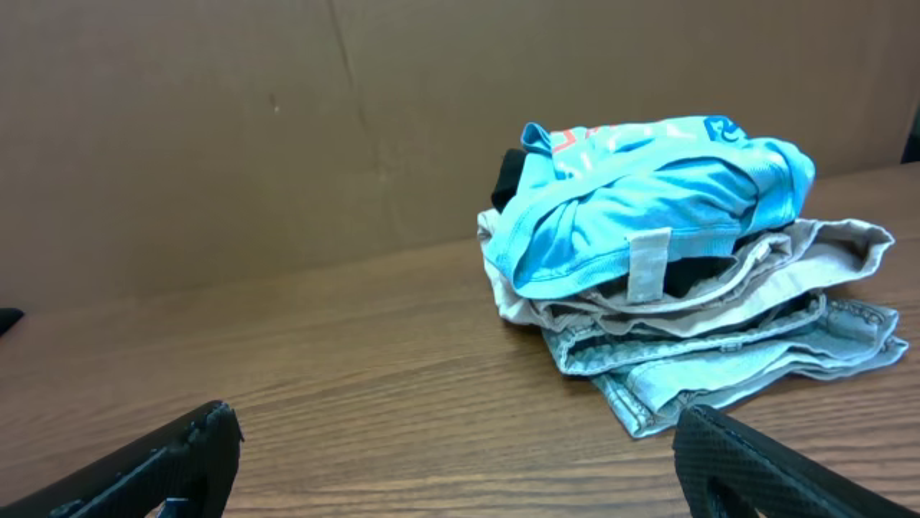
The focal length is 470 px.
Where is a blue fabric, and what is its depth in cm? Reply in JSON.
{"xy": [676, 173], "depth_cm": 30.7}
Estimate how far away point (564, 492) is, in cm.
27.8
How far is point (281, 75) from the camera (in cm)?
53.8
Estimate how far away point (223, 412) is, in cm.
9.0
